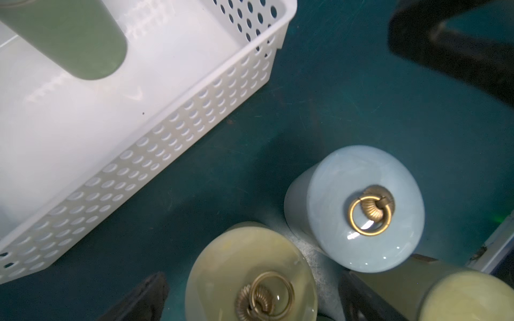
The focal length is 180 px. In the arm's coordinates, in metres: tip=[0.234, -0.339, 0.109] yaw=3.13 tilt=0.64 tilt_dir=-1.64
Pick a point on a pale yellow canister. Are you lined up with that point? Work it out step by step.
Pale yellow canister: pixel (244, 261)
Spot straight below the gripper: (253, 272)
Gap right in the picture ~ -0.005 m
Gap up in the picture ~ 0.006 m
Picture right, in the arm's axes = (cos(yaw), sin(yaw)) = (cos(3.13), sin(3.13)) = (-1.000, 0.012)
Picture up, in the arm's axes = (-sin(yaw), cos(yaw)) = (-0.012, -1.000)
Move = gap right * picture right + gap up * picture up = -0.005 * (-1.000, 0.012) + 0.006 * (-0.012, -1.000) = (0.005, -0.006) m
Target = tip + move = (0.234, -0.339) + (0.005, -0.006) = (0.239, -0.345) m
Length of the move = sqrt(0.005**2 + (-0.006)**2) = 0.008 m
Lined up (within 0.02 m)? 0.008 < 0.02, so yes
